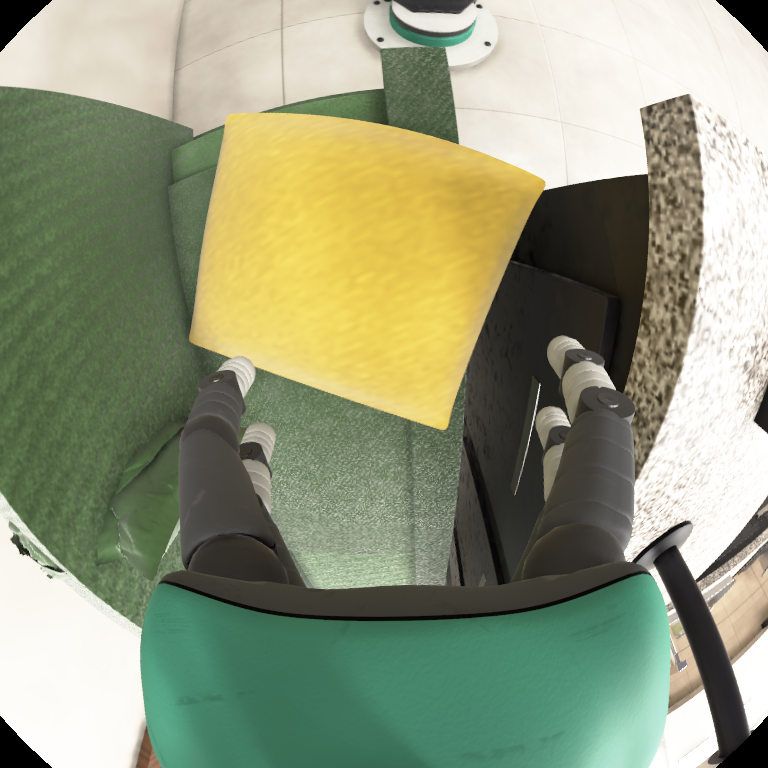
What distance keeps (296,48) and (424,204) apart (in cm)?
112.4

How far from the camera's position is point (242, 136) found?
0.297 m

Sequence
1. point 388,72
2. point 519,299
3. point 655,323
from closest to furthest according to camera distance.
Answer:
point 655,323 < point 388,72 < point 519,299

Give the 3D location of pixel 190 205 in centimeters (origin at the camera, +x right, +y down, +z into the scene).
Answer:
(-33.8, -31.2, 39.5)

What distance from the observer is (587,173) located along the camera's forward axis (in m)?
0.776

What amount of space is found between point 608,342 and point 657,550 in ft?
0.981

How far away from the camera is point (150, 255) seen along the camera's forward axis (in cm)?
36.8

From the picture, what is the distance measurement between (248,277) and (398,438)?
1.328ft

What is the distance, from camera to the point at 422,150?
290 mm

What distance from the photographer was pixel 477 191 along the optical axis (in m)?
0.298

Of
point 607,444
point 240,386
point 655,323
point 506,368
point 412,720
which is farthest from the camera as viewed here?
point 506,368

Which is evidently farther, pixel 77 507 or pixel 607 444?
pixel 77 507

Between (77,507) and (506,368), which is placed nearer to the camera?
(77,507)

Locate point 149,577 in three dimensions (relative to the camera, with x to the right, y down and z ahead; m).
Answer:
(-0.256, 0.211, 0.216)

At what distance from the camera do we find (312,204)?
12.01 inches

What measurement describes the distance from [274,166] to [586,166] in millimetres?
1150

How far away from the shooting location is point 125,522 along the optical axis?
0.255m

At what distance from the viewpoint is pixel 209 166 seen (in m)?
0.379

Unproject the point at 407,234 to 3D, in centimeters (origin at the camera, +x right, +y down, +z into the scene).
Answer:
(2.6, -16.6, 31.2)

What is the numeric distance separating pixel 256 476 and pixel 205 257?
1.315ft

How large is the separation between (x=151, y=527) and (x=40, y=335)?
264 millimetres

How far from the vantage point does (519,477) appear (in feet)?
1.733

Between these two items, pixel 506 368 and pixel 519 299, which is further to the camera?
pixel 506 368
